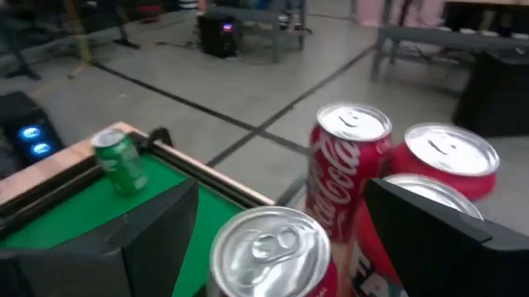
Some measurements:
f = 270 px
Which side of the image, right or left, is farther from the red cola can @ (443, 153)?
A) right
B) left
B) left
If the Coca-Cola can @ (375, 280) is struck on the side facing away from the green can @ (116, 153), which way does it get knocked from the camera's view, left or right?
A) left
B) right
A) left
If this photo were flipped vertically, top to bottom, would the Coca-Cola can @ (375, 280) be on the left or right side of the green can @ (116, 153)?
A) left
B) right
B) right
Reading the picture upward from its lower edge, which comes last, the Coca-Cola can @ (375, 280) or the red cola can @ (443, 153)?
A) the Coca-Cola can
B) the red cola can
B) the red cola can
If the image is covered over from the top downward, is the Coca-Cola can @ (375, 280) hidden before the red cola can @ (443, 153)?
A) yes
B) no
B) no
Which side border of the image, right or left, has more space between it and the red cola can @ (443, 153)?
A) left
B) right
A) left
